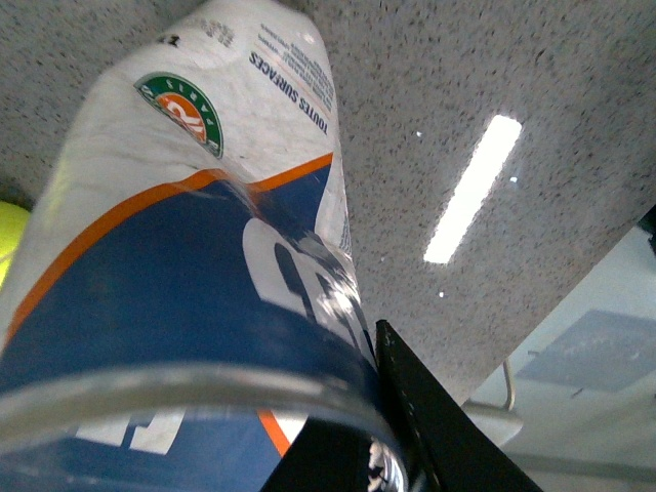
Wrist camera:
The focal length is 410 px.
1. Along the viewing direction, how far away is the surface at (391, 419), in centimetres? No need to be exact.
8 centimetres.
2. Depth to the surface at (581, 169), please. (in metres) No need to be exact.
0.26 metres.
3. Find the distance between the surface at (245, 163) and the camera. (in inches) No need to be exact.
5 inches.
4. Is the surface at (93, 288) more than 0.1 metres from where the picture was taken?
No.
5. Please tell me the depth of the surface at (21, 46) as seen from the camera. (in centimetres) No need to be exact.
21 centimetres.
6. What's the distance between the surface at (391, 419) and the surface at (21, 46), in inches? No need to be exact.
10 inches.
